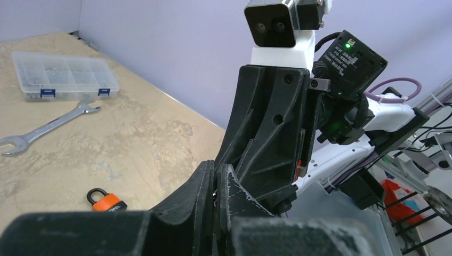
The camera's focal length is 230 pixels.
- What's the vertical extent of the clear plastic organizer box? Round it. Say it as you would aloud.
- four centimetres
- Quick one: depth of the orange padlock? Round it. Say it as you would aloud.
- forty-two centimetres
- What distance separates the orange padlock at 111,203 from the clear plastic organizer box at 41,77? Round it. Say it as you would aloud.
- thirty-five centimetres
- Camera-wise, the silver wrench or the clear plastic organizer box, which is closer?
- the silver wrench
